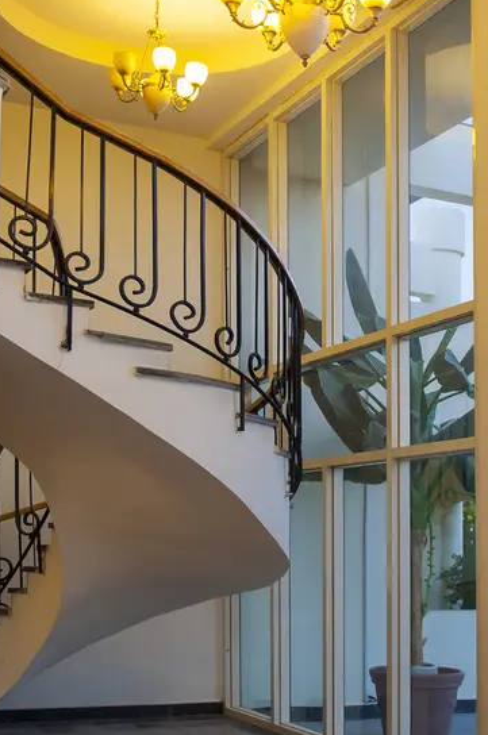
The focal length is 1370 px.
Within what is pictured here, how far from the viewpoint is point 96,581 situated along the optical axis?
27.4 ft

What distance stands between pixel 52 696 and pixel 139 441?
4699 millimetres

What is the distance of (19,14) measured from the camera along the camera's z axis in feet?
31.1

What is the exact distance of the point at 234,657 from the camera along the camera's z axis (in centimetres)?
1131

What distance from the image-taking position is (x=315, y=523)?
32.9ft

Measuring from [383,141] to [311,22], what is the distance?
140 inches

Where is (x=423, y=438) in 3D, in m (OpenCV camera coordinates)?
(1.09, 0.43, 8.35)

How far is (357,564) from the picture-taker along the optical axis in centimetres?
932

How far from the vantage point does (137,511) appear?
25.0 feet

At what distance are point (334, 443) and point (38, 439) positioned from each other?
294 cm

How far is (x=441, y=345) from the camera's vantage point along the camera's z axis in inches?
321

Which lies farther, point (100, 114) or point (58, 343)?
point (100, 114)

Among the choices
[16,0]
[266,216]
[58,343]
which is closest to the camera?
[58,343]

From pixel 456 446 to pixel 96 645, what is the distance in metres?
4.46

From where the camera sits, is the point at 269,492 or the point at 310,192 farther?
the point at 310,192

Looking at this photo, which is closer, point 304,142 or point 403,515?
point 403,515

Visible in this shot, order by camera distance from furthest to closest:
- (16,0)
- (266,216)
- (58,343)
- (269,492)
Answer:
(266,216) → (16,0) → (269,492) → (58,343)

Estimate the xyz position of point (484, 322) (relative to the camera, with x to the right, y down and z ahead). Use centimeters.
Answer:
(129, -24, 730)

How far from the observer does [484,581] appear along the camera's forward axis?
284 inches

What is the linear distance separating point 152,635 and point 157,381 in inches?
196

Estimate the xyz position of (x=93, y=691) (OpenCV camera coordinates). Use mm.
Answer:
(-1169, 2524, 11048)

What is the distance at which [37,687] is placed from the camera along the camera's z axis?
10.9m

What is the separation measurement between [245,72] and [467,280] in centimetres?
308
